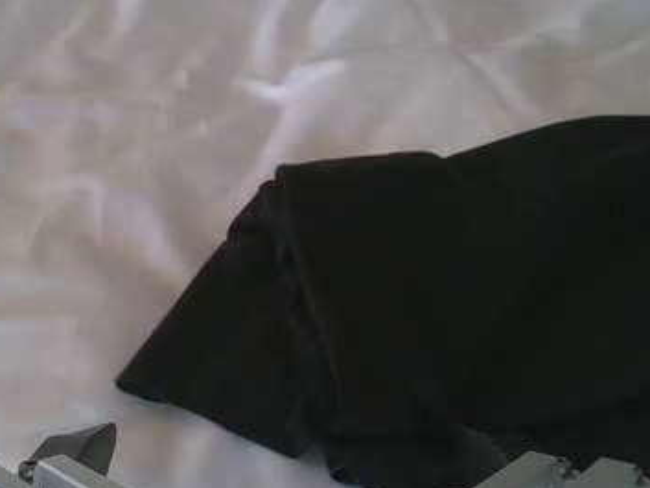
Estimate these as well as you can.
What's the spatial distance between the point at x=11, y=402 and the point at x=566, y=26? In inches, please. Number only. 16.2
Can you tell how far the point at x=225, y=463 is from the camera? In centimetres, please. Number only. 22.4
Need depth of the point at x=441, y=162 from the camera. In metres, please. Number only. 0.333
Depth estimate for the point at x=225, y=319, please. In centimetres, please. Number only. 26.9
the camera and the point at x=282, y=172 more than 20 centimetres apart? yes
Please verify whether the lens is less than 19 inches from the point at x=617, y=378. yes
